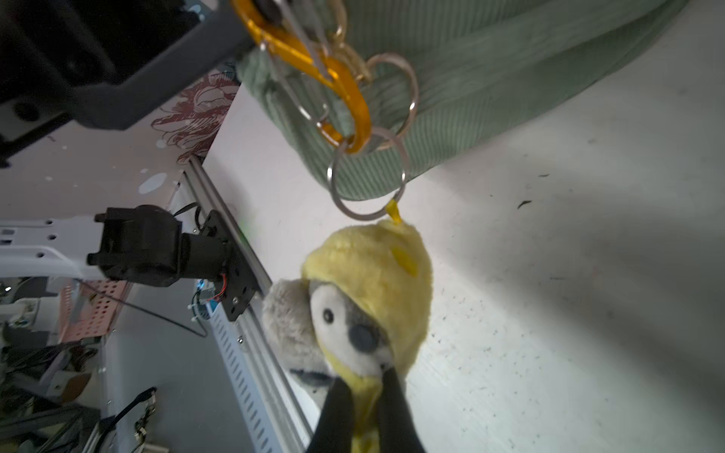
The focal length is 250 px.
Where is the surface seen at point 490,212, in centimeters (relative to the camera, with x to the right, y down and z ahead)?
(10.6, -0.9, 21.2)

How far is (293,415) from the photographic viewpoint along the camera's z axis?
289 mm

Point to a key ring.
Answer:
[366,177]

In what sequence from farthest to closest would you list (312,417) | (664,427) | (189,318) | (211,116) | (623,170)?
1. (211,116)
2. (189,318)
3. (312,417)
4. (623,170)
5. (664,427)

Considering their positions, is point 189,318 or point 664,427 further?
point 189,318

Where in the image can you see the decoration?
[372,282]

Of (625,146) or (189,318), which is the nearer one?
(625,146)

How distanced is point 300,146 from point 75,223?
1.140 feet

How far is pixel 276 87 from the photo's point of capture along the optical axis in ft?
0.281

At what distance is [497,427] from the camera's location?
183mm

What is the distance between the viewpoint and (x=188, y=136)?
577 millimetres

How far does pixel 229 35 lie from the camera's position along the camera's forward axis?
72mm

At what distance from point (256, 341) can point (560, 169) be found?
14.97 inches

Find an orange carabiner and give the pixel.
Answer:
[353, 102]

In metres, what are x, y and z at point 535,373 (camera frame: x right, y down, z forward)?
(0.120, 0.097, 0.177)

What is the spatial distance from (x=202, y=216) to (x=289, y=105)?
513 mm

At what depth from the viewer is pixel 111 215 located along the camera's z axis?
0.983ft

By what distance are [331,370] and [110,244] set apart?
353 millimetres

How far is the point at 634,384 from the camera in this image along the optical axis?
0.151 meters

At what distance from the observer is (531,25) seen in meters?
0.115
